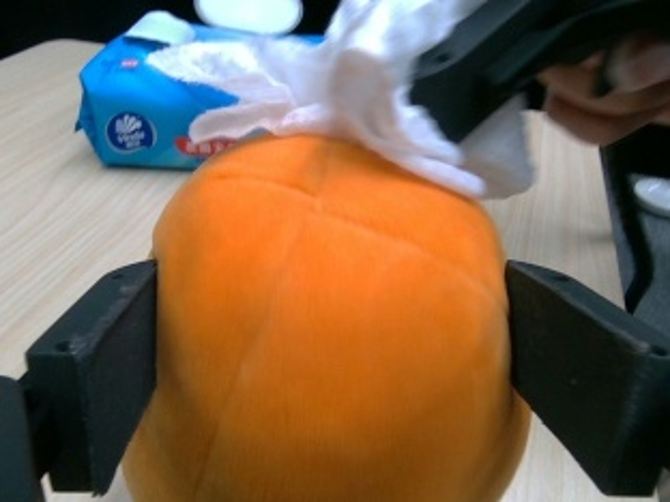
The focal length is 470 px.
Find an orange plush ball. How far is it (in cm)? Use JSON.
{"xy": [336, 408], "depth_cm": 7.3}
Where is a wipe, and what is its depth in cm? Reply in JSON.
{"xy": [325, 89], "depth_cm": 10.3}
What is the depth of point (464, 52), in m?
0.10
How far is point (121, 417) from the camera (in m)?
0.07
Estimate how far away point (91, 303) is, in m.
0.07
